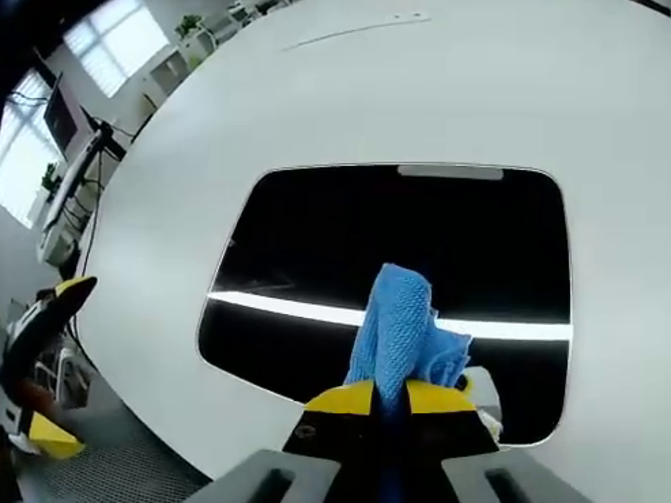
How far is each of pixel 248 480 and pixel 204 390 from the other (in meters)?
0.151

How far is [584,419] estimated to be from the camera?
80 mm

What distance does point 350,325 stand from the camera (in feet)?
0.486

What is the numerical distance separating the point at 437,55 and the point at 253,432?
0.391 meters

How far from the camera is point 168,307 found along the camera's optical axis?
22.3cm

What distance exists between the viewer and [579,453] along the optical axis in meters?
0.073

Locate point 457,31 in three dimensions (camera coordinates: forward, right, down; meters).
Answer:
(0.279, 0.154, -0.304)

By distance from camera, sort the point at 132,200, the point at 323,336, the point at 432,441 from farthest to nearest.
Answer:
the point at 132,200 > the point at 323,336 > the point at 432,441

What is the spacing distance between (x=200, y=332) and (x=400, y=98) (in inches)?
10.20

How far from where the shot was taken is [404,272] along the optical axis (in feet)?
0.391

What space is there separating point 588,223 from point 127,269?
0.447m

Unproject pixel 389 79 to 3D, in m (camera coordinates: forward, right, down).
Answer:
(0.258, 0.052, -0.181)

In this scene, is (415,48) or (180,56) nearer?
(415,48)

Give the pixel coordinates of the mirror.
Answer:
(392,264)

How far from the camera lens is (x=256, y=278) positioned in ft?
0.620

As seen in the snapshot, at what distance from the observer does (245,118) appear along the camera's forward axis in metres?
0.329

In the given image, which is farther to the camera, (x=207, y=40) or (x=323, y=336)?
(x=207, y=40)

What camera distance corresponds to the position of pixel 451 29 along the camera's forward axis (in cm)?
28.8
